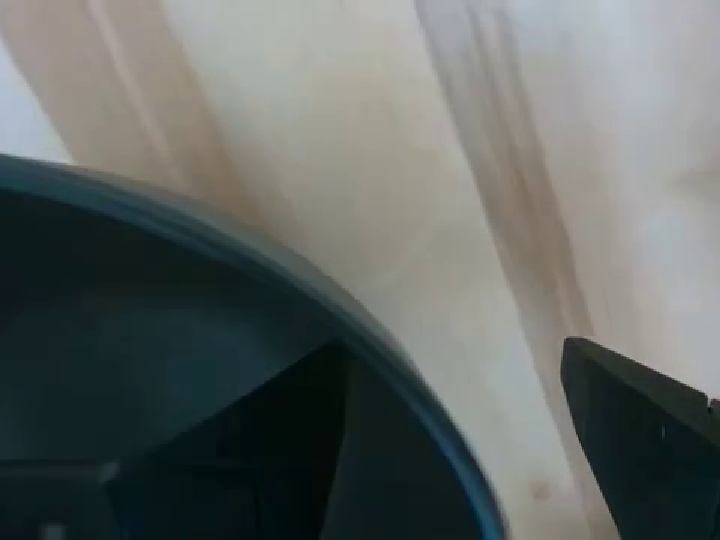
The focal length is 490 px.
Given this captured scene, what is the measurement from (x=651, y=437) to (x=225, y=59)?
0.383 feet

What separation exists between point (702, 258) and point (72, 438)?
187 mm

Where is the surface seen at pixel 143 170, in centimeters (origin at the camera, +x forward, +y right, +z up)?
(12.6, -5.3, 2.4)

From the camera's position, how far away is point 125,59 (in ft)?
0.39

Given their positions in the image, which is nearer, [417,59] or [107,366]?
[417,59]

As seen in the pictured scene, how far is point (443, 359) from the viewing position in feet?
0.46

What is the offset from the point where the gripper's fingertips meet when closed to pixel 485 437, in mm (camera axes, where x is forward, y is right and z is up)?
(40, 17, -32)

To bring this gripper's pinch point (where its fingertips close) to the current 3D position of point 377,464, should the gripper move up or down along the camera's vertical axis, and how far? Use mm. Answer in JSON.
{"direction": "down", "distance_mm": 36}

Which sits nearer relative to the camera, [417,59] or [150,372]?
[417,59]

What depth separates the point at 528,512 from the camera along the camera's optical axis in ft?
0.51

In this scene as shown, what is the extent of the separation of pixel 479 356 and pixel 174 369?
3.34 inches

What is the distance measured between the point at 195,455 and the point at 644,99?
0.421 feet

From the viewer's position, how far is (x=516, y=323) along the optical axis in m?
0.14

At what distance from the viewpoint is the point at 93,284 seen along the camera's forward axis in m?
0.13

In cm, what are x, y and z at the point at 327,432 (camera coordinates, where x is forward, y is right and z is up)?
(8.8, -0.6, -2.9)

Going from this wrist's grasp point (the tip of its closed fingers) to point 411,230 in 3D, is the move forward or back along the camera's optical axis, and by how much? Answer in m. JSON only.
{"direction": "forward", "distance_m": 0.022}

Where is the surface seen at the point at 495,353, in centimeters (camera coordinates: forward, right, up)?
(13.9, 4.0, -2.4)

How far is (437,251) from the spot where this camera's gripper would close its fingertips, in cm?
3.4

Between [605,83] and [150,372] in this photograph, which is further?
[150,372]

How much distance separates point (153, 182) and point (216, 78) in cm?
3.0

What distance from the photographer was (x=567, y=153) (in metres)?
0.12

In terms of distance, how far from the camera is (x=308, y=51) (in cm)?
11.7

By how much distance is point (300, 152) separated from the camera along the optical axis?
0.12 m

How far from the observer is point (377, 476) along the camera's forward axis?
0.457 feet

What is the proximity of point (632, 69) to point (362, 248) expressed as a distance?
0.08 m
